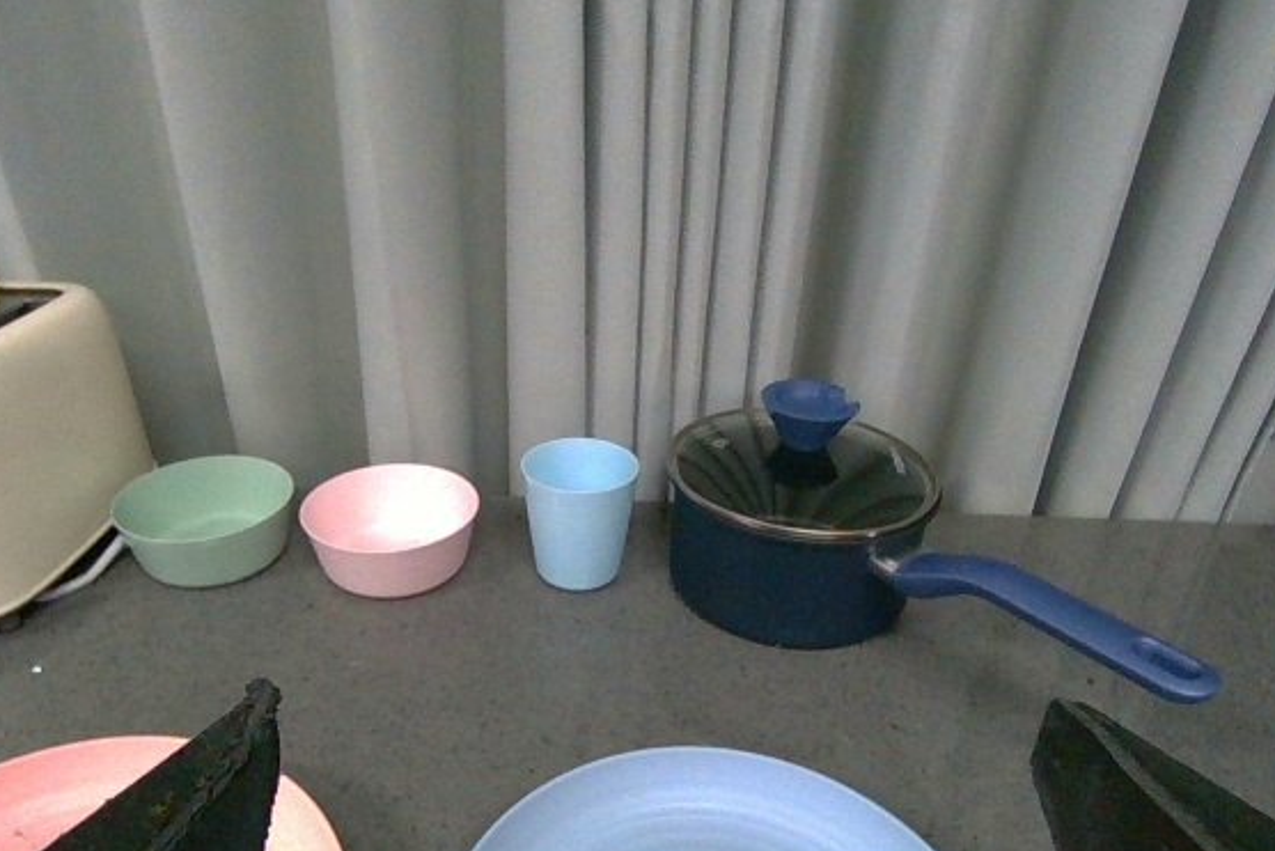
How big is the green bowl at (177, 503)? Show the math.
Real span ≈ 11.0 cm
Opposite edges: (113, 520), (287, 520)
Apparent span = 287 - 113 = 174 px
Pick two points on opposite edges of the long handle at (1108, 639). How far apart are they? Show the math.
Real span ≈ 15.9 cm
Opposite edges: (903, 557), (1220, 684)
Apparent span = √((1220 - 903)² + (684 - 557)²) = 341 px
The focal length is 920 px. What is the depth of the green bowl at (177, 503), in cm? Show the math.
Distance = focal length · real span / apparent span = 920 · 11.0 / 174 = 58.2 cm
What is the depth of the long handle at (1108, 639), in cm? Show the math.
Distance = focal length · real span / apparent span = 920 · 15.9 / 341 = 42.9 cm
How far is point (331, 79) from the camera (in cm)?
58.3
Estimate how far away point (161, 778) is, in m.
0.082
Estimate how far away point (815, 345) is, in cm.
67.3
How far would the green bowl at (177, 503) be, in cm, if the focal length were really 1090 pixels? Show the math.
Distance = focal length · real span / apparent span = 1090 · 11.0 / 174 = 68.9 cm
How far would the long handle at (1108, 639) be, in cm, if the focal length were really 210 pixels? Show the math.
Distance = focal length · real span / apparent span = 210 · 15.9 / 341 = 9.8 cm
